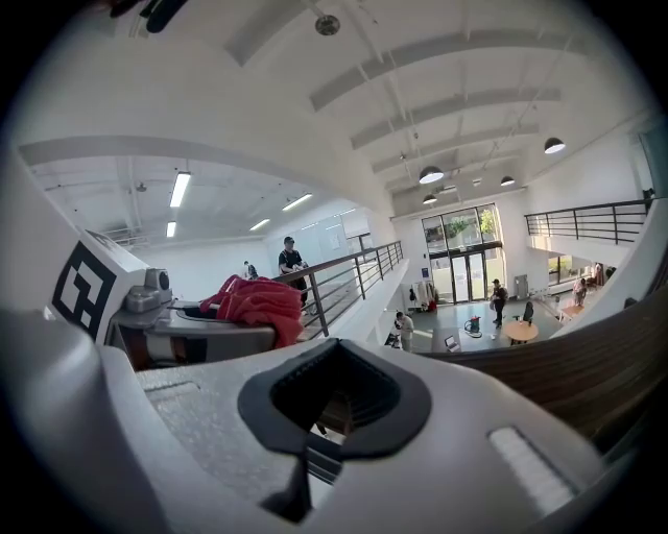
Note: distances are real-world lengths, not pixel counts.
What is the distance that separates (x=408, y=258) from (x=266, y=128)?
22.951 feet

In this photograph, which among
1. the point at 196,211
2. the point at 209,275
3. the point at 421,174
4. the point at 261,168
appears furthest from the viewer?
the point at 209,275

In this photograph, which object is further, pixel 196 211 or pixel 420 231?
pixel 420 231

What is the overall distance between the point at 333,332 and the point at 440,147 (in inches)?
204.61

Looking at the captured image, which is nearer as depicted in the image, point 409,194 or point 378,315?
point 378,315

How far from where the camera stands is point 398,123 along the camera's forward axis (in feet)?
8.693

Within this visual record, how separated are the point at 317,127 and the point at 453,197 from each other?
612.3 cm

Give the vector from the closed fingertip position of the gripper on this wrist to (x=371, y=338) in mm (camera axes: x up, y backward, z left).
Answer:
(-1274, -2473, -567)

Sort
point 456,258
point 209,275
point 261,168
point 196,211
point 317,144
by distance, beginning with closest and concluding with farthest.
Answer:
point 261,168, point 317,144, point 196,211, point 209,275, point 456,258

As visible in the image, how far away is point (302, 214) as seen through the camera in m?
5.687

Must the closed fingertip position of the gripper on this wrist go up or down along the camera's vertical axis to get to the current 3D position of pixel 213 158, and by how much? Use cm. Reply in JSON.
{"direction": "up", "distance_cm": 92.1}

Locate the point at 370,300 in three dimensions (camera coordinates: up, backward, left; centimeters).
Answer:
(-68.8, -277.7, -56.0)

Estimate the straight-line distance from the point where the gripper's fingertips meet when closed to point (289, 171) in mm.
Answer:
1907

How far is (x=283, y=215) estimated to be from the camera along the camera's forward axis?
5.952 m

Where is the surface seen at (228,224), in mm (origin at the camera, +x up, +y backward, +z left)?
(1499, -5339, 4348)

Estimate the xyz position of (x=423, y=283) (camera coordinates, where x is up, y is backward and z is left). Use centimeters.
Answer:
(-90.9, -655.5, -377.6)

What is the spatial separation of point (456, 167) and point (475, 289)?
5309 mm

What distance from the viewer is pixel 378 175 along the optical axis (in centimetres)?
490.9

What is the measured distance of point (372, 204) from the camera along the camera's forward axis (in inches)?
155.86

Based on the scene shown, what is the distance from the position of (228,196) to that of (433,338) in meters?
7.350

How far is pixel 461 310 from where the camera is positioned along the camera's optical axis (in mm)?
5676

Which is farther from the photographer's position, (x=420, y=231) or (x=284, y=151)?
(x=420, y=231)

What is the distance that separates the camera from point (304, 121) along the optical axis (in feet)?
6.057

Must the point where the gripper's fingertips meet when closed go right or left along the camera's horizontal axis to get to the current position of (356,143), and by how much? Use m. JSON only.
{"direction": "right", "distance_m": 0.414}

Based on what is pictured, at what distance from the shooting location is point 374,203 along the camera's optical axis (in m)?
4.099

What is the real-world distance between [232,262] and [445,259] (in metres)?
9.155

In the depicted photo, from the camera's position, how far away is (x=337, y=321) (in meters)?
2.063
